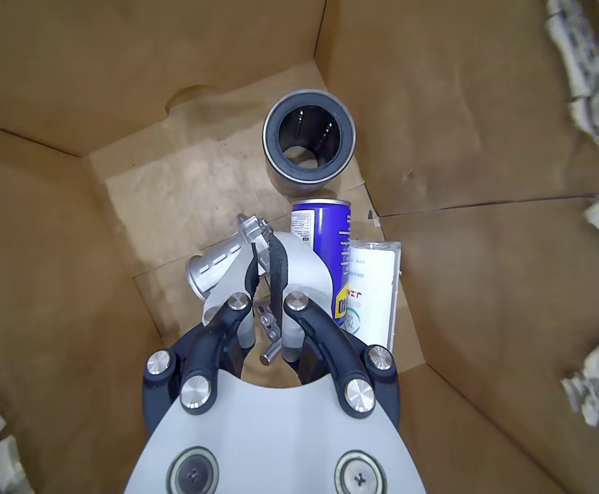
Which one is deeper in the image, the surface at 403,385 or the surface at 408,412? -> The surface at 403,385
Tell me how far into the scene the surface at 405,360 sits, measured from the camera. (in inches) No need to be exact. -> 8 in
Compare the depth of the surface at 285,74 and the surface at 46,410; which is closer to the camera? -> The surface at 46,410
Work out how far the surface at 291,178 is from the camera's viewpoint. (in inches) No need to be exact. -> 5 in
4.4 in: is the surface at 469,397 farther than that from the camera? Reply YES or NO. -> YES
Estimate the distance that separates the surface at 469,397 and the surface at 403,385. (in inches) No need to be exact. -> 2 in
